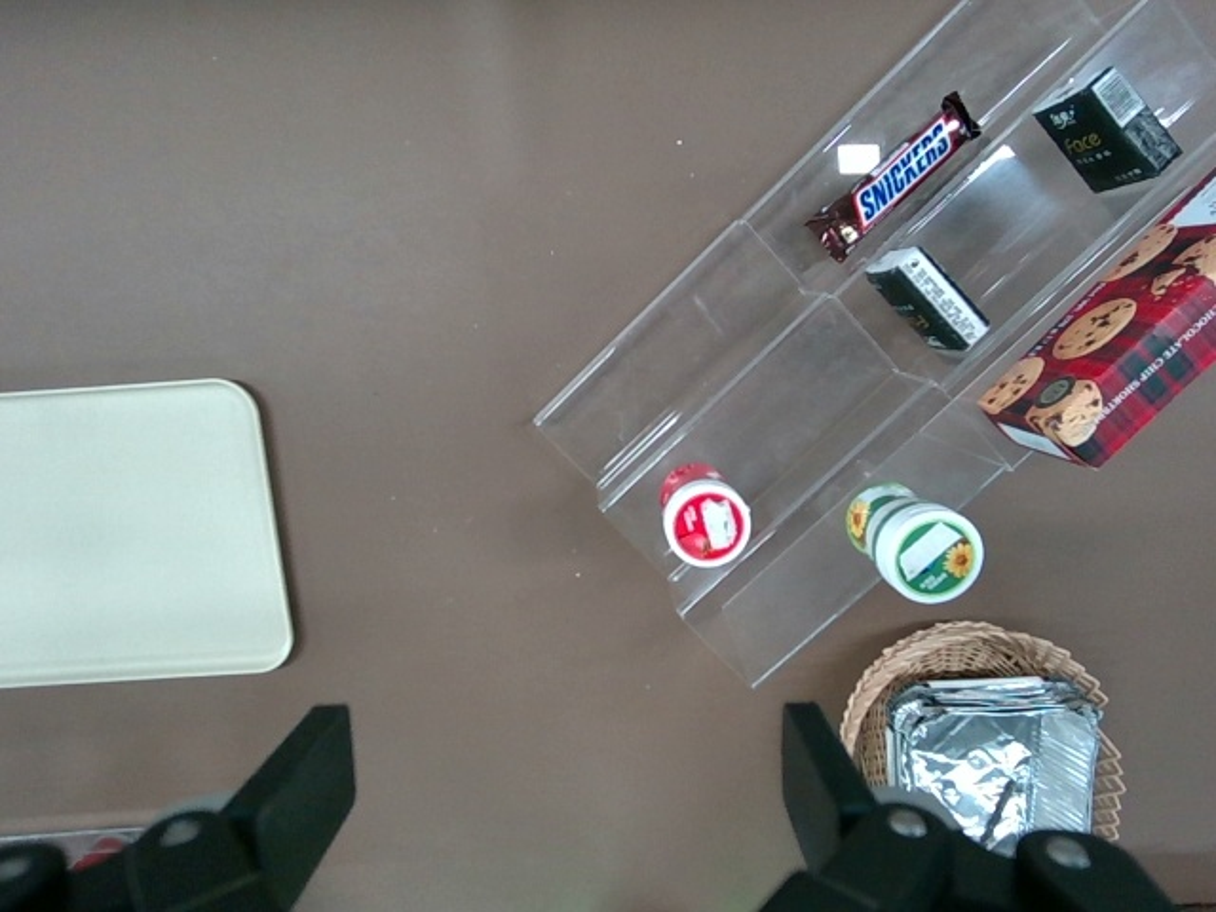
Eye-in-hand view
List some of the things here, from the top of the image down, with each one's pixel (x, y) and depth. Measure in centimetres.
chocolate bar: [844, 221]; 50.0 cm
chocolate bar: [911, 282]; 46.0 cm
clear acrylic organizer: [774, 363]; 60.7 cm
red white round container: [705, 523]; 42.3 cm
white green-lidded container: [928, 551]; 38.1 cm
round wicker basket: [954, 648]; 63.1 cm

